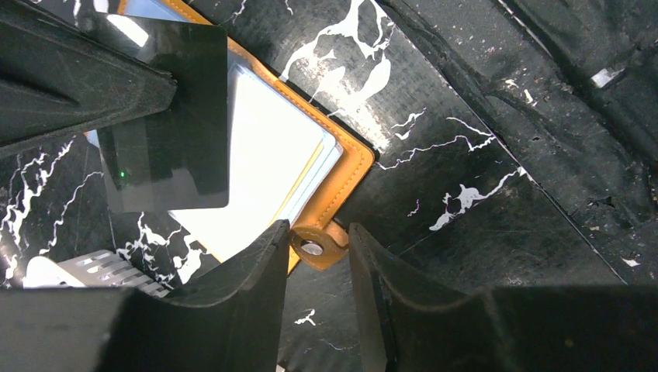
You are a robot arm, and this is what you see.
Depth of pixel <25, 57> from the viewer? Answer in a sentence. The camera is separated from pixel <25, 57> by 113 mm.
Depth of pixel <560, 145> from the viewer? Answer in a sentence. The camera is separated from pixel <560, 145> by 135 mm.
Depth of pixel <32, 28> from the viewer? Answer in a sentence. The camera is separated from pixel <32, 28> by 109 mm.
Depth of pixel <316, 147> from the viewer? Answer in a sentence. The camera is separated from pixel <316, 147> by 147 mm.
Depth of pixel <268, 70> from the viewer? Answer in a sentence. The camera is separated from pixel <268, 70> by 160 mm.
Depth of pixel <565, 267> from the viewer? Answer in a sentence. The camera is separated from pixel <565, 267> by 133 mm.
